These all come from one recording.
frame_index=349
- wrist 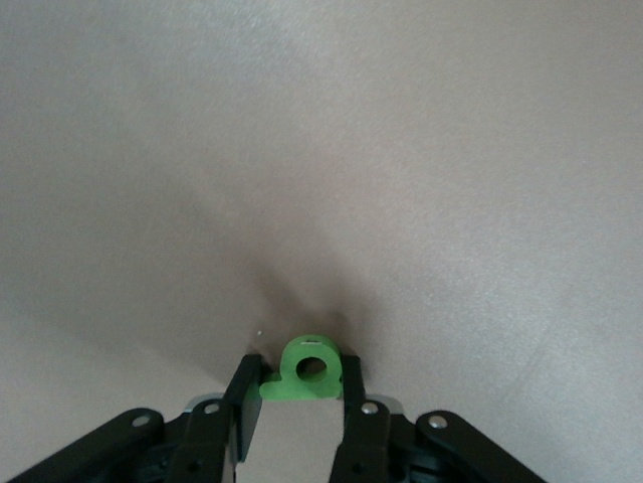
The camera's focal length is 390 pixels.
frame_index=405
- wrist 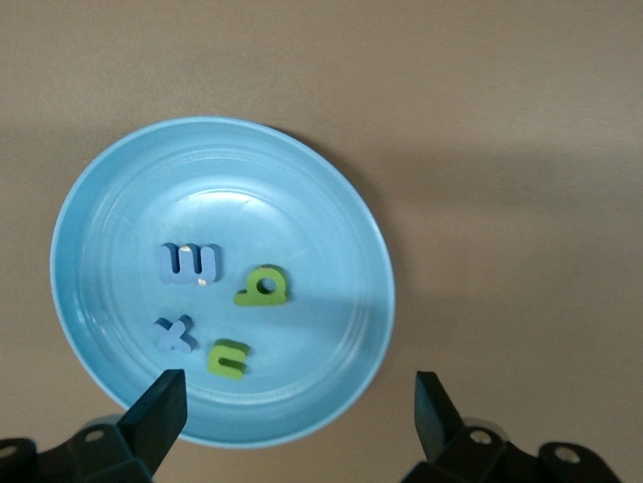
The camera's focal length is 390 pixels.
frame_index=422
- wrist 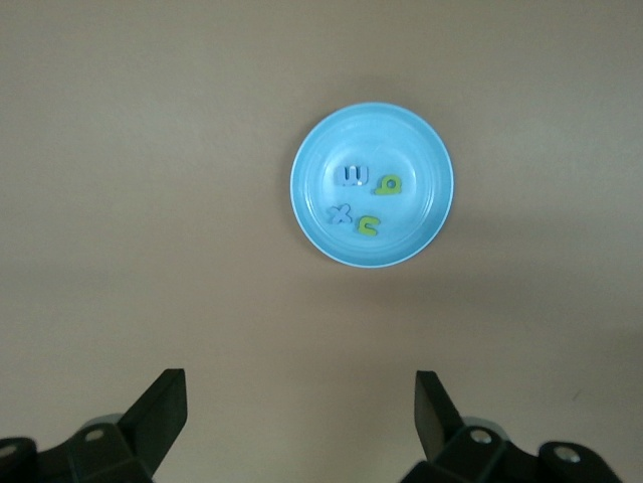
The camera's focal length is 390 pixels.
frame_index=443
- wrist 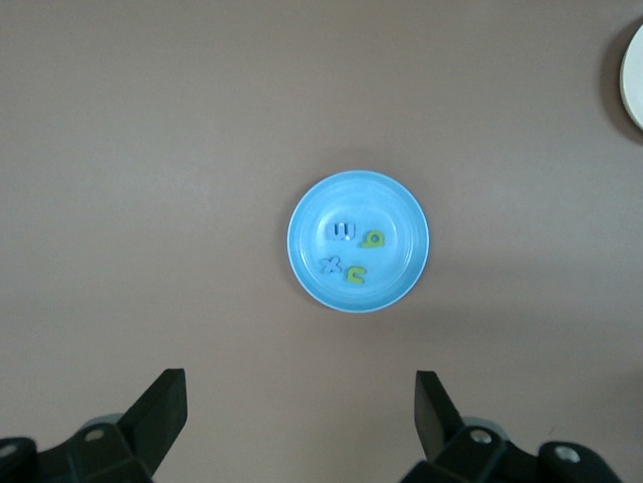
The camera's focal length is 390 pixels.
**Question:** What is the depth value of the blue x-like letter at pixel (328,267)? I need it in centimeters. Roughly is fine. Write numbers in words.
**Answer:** Fifty-six centimetres.

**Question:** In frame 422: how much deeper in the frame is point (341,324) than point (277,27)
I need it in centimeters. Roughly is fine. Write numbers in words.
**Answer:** Seven centimetres.

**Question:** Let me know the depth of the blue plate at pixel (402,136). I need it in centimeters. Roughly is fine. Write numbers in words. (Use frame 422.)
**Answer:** Forty-eight centimetres.

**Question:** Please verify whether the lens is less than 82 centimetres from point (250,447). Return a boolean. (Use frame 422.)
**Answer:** True

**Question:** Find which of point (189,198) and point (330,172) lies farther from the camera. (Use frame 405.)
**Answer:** Point (189,198).

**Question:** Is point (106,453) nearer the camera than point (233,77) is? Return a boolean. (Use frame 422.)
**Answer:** True

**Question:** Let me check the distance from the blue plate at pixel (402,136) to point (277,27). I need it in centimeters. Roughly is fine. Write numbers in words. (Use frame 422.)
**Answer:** Twenty centimetres.

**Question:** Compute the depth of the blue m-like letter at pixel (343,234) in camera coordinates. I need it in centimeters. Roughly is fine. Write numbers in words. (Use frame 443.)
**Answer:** Fifty-six centimetres.

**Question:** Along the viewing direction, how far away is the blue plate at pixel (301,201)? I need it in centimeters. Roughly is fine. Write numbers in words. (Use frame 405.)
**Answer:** Twenty-two centimetres.

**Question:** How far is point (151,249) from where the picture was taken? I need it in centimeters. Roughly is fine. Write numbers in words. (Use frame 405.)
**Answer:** Twenty-four centimetres.

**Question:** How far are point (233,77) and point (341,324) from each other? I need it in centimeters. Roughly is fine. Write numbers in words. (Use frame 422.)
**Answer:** Thirty-five centimetres.

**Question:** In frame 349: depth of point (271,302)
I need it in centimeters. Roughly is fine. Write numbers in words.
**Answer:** Fifteen centimetres.

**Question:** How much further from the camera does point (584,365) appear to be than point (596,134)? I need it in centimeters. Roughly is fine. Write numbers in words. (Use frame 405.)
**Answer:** Three centimetres.

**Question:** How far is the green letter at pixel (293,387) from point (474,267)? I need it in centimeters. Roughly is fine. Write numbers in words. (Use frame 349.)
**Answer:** Eight centimetres.

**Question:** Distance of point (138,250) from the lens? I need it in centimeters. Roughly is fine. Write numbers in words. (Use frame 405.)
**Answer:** Twenty-four centimetres.

